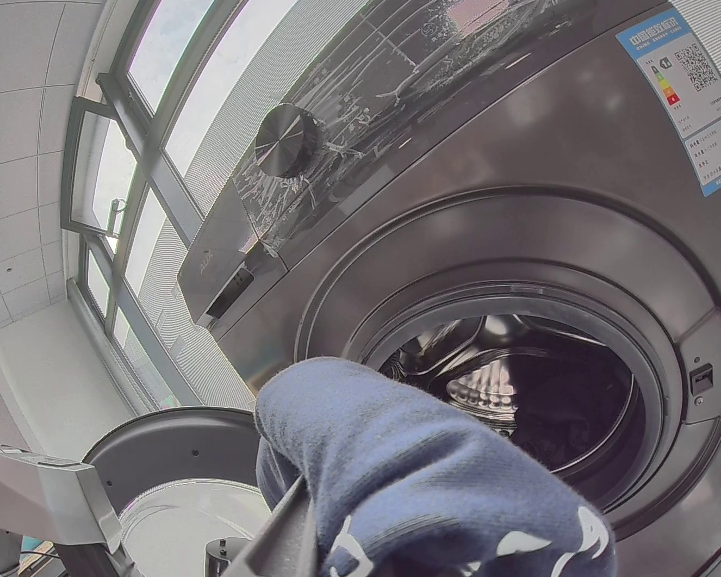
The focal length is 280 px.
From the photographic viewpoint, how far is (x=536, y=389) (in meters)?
0.422

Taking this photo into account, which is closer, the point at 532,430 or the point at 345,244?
the point at 345,244

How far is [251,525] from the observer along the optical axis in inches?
9.14

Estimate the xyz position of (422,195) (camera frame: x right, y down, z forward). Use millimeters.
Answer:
(43, -65, 193)

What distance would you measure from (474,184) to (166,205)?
63.95 inches

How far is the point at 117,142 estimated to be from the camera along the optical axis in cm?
153.5

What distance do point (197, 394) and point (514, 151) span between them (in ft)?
8.623

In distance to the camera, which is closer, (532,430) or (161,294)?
(532,430)

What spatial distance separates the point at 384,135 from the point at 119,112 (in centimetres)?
218.3

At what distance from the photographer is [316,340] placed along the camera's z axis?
0.963 ft

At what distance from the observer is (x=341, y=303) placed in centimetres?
26.3

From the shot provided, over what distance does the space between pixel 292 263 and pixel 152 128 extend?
6.095 ft

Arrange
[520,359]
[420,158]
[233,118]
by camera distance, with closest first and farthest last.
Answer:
[420,158] → [520,359] → [233,118]

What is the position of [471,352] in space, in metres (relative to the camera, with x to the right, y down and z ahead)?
(0.218, 0.121, 0.524)

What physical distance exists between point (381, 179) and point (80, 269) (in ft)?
13.911

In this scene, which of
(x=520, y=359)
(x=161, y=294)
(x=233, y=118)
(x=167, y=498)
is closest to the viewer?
(x=167, y=498)

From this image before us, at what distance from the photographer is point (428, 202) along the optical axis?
0.635 feet

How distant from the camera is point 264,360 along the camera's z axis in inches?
13.37

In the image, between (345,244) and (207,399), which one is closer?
(345,244)

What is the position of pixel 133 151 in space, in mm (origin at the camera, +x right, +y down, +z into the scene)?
(-1333, -869, 1312)

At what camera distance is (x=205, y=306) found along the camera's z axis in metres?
0.339

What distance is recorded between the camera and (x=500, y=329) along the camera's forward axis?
480 mm

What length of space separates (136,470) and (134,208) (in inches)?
82.88
